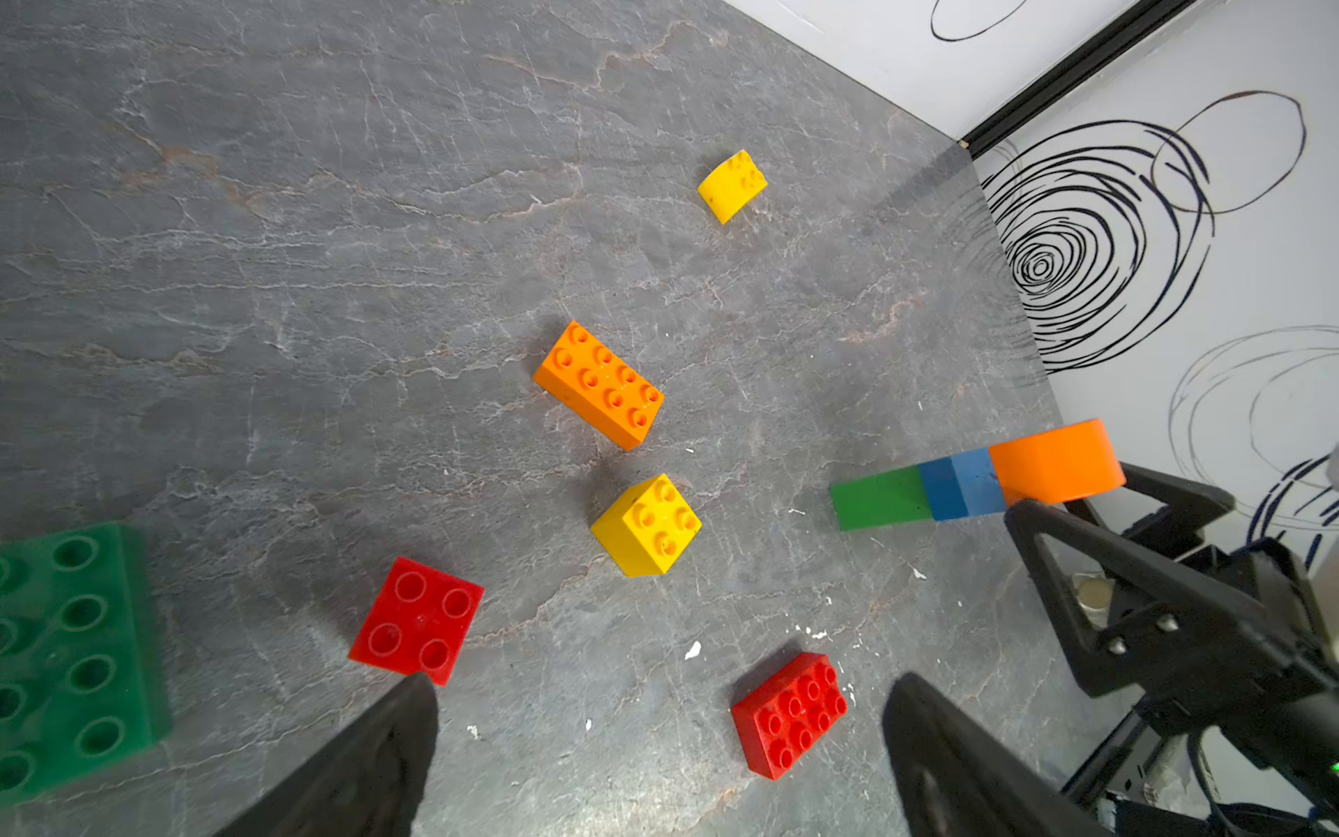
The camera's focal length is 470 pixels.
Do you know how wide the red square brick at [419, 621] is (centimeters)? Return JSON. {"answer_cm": 3.1}
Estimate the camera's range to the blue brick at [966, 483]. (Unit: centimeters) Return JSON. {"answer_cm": 24.5}
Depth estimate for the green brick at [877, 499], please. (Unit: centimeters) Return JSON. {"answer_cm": 30.2}
